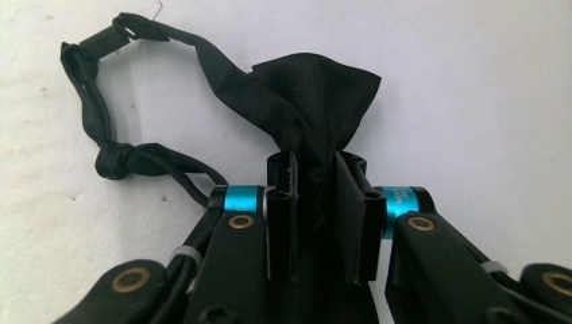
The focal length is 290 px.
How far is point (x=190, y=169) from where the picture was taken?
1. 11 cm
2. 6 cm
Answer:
1
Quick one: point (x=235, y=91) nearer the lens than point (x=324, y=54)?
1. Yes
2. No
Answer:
1
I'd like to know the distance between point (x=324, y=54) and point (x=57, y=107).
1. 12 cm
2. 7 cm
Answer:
1
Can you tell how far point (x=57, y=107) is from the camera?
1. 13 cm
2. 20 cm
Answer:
1
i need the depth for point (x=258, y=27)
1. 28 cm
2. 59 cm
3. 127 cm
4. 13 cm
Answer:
4
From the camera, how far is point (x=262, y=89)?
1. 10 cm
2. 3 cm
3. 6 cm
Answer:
1
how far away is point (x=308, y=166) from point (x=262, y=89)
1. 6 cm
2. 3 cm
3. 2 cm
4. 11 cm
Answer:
2
